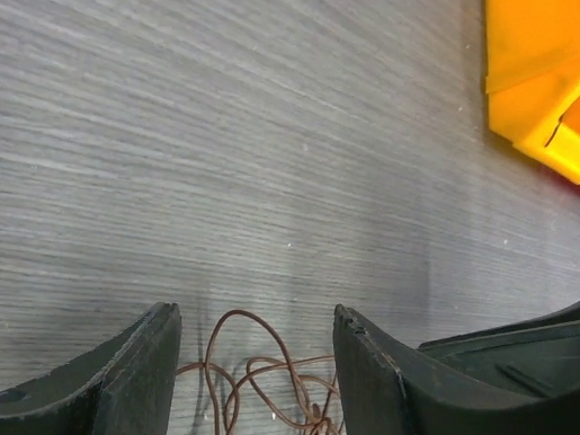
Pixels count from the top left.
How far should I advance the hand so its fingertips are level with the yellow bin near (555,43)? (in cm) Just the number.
22.4
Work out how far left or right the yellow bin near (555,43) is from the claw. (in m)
right 0.203
